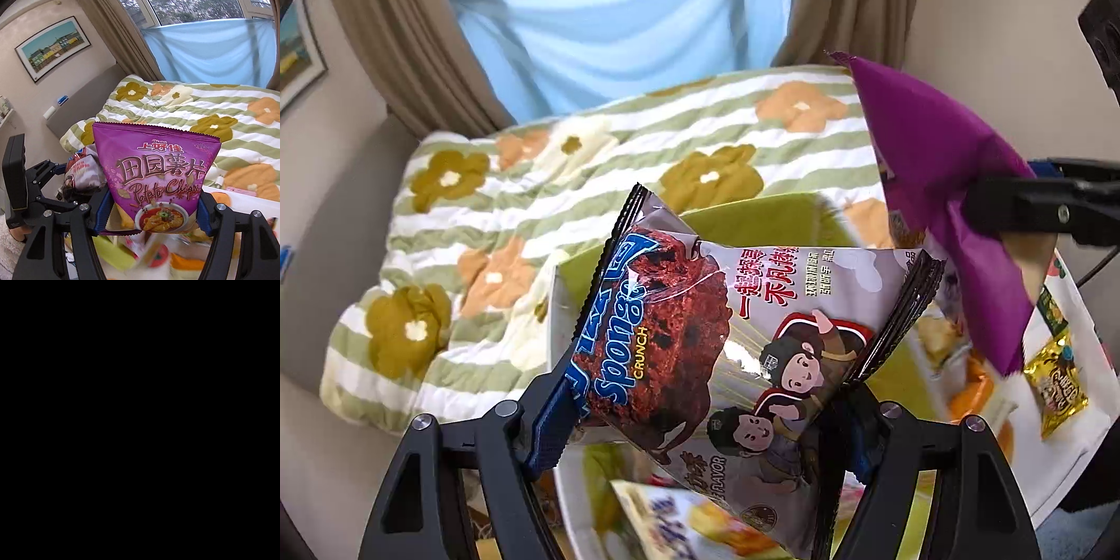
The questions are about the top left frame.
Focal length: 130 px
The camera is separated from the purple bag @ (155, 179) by 8.8 cm.
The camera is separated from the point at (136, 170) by 9.1 cm.
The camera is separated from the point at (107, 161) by 9.5 cm.
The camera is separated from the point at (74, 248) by 4.2 cm.
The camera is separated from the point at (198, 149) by 9.5 cm.
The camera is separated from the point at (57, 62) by 96.0 cm.
